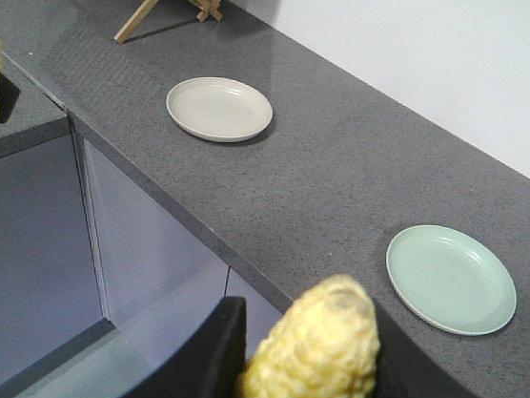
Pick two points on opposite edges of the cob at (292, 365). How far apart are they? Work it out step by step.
Physical size ≈ 2.3 cm
Opposite edges: (248, 361), (375, 375)
Size in pixels = √((375 − 248)² + (375 − 361)²) = 128 px
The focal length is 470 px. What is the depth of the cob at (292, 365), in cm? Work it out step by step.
Distance from the camera = focal length × physical size / size in pixels = 470 × 2.3 / 128 = 8.4 cm
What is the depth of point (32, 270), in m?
1.012
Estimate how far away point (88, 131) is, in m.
0.821
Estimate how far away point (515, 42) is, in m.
0.873
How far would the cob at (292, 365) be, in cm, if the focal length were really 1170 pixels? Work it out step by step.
Distance from the camera = focal length × physical size / size in pixels = 1170 × 2.3 / 128 = 21.0 cm
